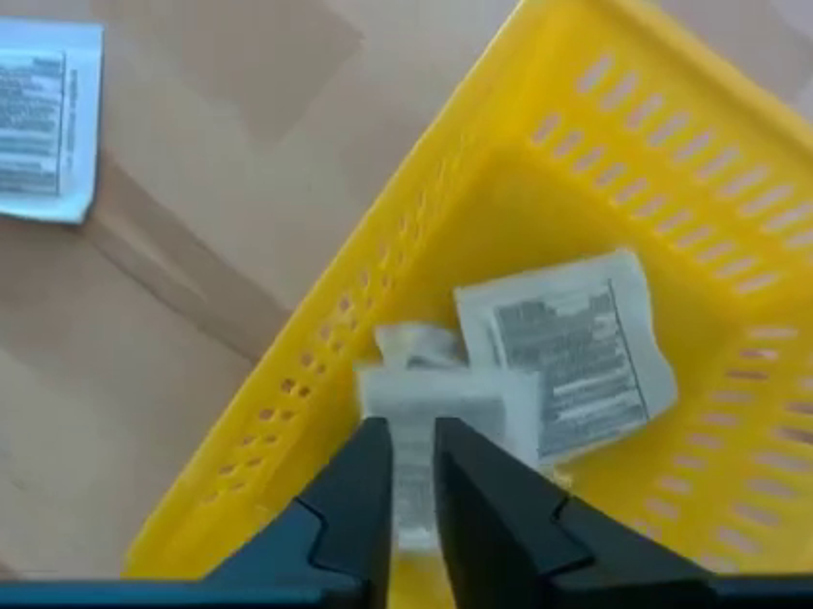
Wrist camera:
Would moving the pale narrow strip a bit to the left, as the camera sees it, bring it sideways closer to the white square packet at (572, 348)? no
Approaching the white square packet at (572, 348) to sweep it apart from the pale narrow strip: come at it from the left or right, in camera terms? left
